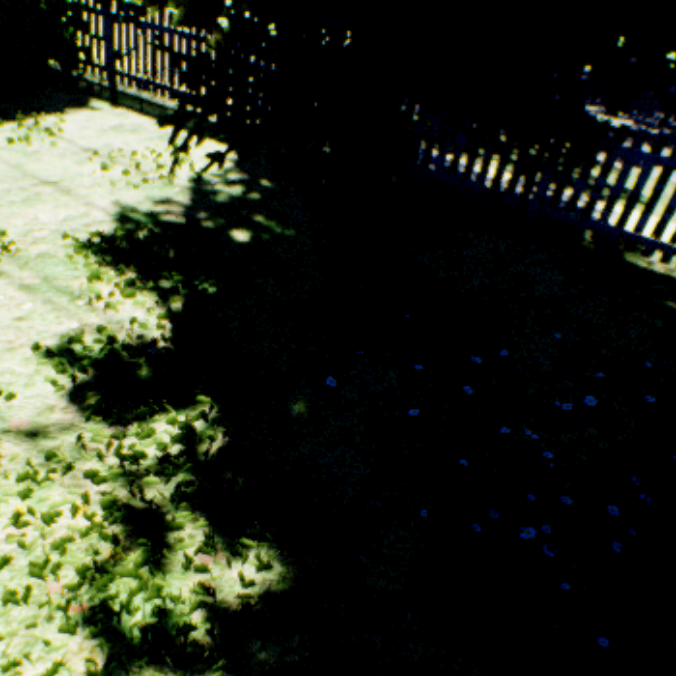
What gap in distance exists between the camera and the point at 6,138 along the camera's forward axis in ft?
26.6

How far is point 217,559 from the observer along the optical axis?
124 inches

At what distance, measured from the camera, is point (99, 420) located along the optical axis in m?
3.88

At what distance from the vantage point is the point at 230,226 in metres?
6.88

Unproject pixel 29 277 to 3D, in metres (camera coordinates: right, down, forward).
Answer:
(-2.74, -0.51, 5.33)

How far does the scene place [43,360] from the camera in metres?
4.29

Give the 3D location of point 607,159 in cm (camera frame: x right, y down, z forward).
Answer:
(290, -188, 754)

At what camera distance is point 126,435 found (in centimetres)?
382

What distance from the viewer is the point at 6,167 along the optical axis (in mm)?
7389

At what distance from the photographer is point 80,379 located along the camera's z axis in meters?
4.24

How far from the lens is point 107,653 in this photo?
2.58m

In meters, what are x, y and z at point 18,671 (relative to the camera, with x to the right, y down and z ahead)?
(-1.41, 1.46, 2.40)
